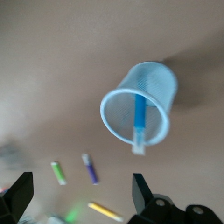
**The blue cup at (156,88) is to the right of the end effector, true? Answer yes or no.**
yes

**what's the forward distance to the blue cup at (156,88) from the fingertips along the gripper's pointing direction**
13 centimetres

